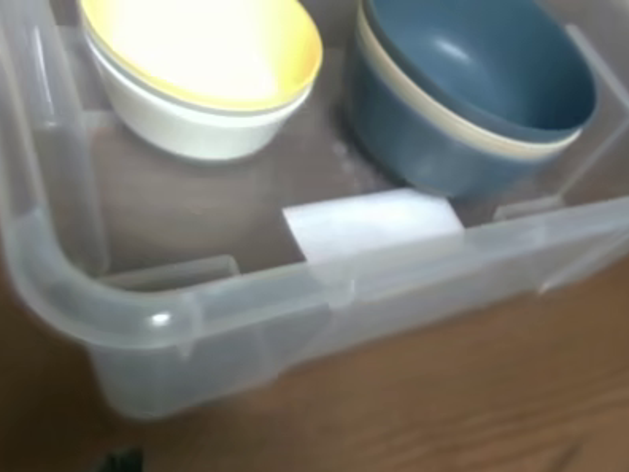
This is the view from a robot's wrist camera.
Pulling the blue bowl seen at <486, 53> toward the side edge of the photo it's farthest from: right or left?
Left
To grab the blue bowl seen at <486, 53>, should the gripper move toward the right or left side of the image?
Right
